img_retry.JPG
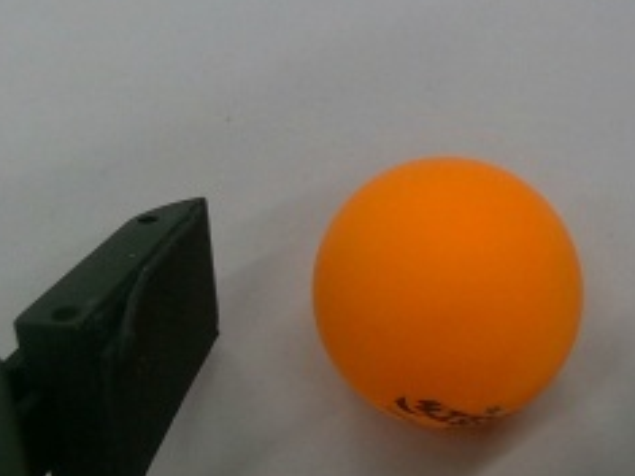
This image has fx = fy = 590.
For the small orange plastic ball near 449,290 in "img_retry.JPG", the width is 39 millimetres.
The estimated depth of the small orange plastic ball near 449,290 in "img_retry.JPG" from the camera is 76 millimetres.
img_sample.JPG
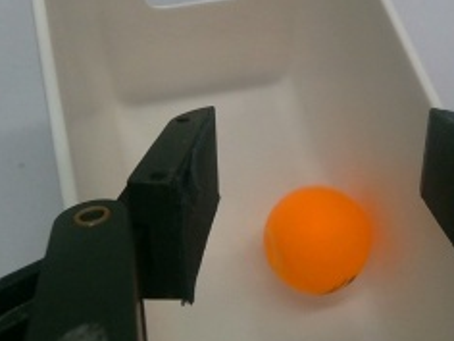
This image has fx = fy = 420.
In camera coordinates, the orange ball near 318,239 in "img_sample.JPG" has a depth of 162 millimetres.
